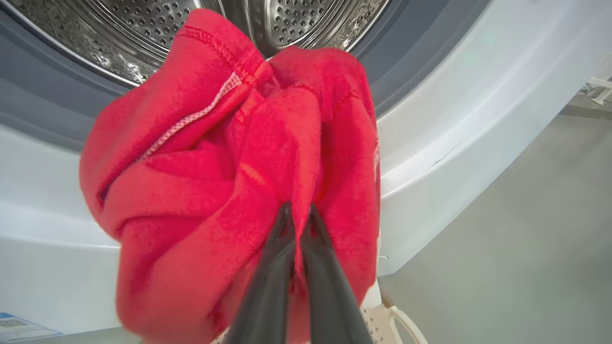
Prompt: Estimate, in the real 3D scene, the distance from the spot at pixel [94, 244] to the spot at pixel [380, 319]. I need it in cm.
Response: 33.4 centimeters.

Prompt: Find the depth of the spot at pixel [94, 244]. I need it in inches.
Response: 8.1 inches.

